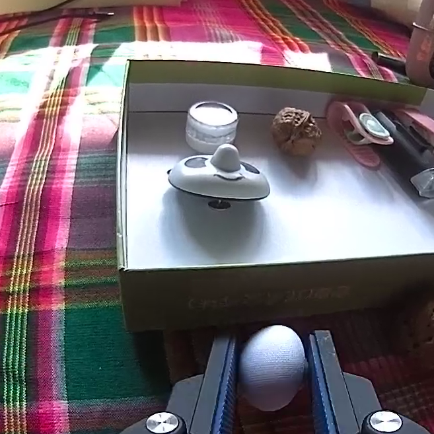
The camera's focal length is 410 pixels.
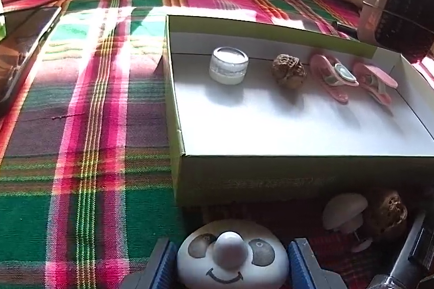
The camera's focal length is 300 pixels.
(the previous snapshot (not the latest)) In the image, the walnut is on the right.
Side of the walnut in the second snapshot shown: right.
